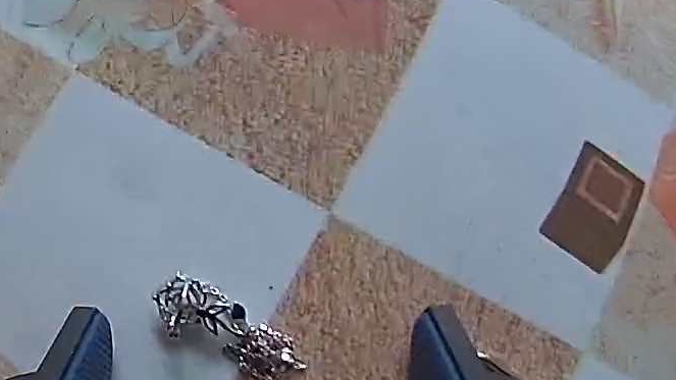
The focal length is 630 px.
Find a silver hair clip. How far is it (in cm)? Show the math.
Pixel: (187, 302)
Edges: (153, 293), (306, 366)
Apparent size = sqrt((306 - 153)^2 + (366 - 293)^2) = 170 px
Actual size ≈ 3.5 cm
Depth = focal length * actual size / apparent size = 630 * 3.5 / 170 = 13.0 cm
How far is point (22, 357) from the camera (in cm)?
12.7
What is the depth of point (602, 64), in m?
0.137
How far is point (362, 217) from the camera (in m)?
0.131
